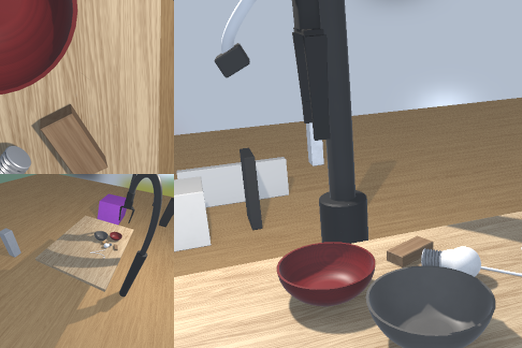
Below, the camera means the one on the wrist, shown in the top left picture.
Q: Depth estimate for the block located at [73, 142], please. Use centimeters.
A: 33.0 cm
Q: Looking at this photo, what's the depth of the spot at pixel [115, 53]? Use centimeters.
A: 31.2 cm
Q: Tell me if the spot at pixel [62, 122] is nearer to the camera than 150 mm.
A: Nope
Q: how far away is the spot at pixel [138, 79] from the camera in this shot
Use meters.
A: 0.327 m
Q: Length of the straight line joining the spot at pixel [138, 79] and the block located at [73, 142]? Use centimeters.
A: 7.6 cm
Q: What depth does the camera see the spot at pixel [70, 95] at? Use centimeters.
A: 32.7 cm
